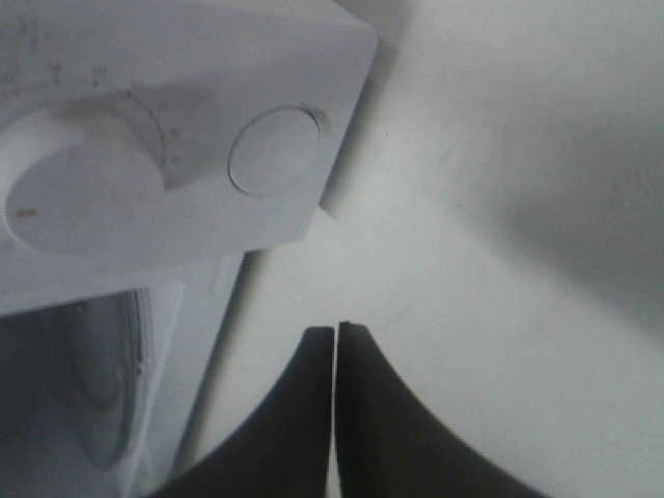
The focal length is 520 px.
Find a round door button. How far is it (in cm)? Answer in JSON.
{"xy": [276, 148], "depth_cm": 17.3}
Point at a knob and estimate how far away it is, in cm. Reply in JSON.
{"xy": [78, 198], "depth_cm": 12.5}
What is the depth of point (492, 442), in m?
0.17
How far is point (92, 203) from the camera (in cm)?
12.8
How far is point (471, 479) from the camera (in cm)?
6.2
